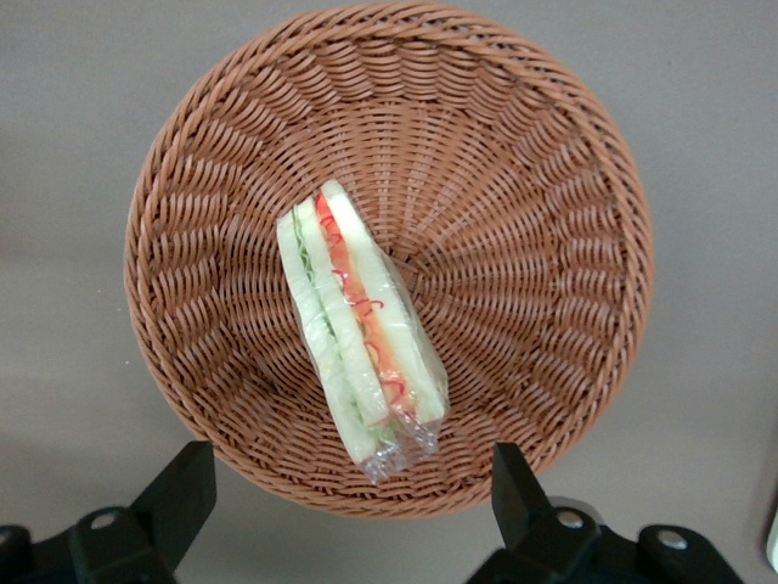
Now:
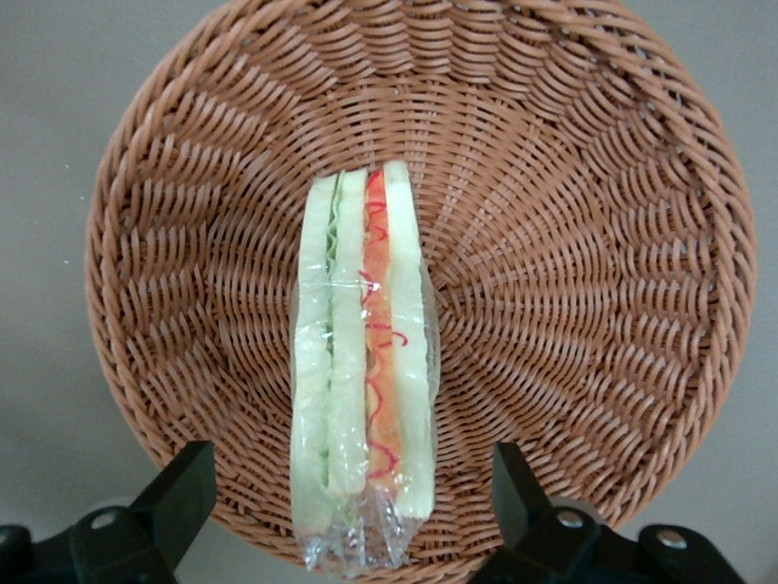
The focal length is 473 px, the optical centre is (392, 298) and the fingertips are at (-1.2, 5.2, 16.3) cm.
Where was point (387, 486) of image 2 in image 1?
[404, 406]
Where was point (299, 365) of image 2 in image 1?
[314, 352]
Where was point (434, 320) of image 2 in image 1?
[400, 282]
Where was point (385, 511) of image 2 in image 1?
[409, 423]
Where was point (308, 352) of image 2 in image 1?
[316, 340]
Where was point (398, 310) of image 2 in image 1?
[368, 285]
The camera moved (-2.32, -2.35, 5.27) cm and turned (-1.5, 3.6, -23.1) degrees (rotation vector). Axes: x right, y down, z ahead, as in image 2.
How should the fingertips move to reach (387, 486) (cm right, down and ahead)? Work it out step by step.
Match in image 1: (404, 406)
Lens distortion: small
Corrected for the turn = (404, 406) rotated by (1.5, -3.6, 23.1) degrees = (334, 384)
Parallax in y = 384 - 486 = -102 px
Pixels from centre = 384 - 298 = 86 px
Depth = (focal length · move down - pixels from centre · move ahead) / parallax = (473 · (-2.35) - 86 · 5.27) / (-102) = (-1111.55 - 453.22) / (-102) = -1564.77 / (-102) = 15.3 cm
Right of the camera = (x - centre x) · depth / focal length = (387 - 392) · 15.3 / 473 = -0.2 cm
Down from the camera = (y - centre y) · depth / focal length = (486 - 298) · 15.3 / 473 = 6.1 cm
Offset = (right, down, depth) - fingertips = (-0.2, 6.1, 15.3) - (-1.2, 5.2, 16.3) = (1.0, 0.9, -1.0) cm
Between the fingers? yes
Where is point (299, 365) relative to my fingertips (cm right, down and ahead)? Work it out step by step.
Match in image 1: (314, 352)
Lens distortion: small
Corrected for the turn = (314, 352) rotated by (1.5, -3.6, 23.1) degrees = (271, 299)
Parallax in y = 299 - 365 = -66 px
Pixels from centre = 299 - 298 = 1 px
Depth = (focal length · move down - pixels from centre · move ahead) / parallax = (473 · (-2.35) - 1 · 5.27) / (-66) = (-1111.55 - 5.27) / (-66) = -1116.82 / (-66) = 16.9 cm
Right of the camera = (x - centre x) · depth / focal length = (299 - 392) · 16.9 / 473 = -3.3 cm
Down from the camera = (y - centre y) · depth / focal length = (365 - 298) · 16.9 / 473 = 2.4 cm
Offset = (right, down, depth) - fingertips = (-3.3, 2.4, 16.9) - (-1.2, 5.2, 16.3) = (-2.1, -2.8, 0.6) cm
Between the fingers? no
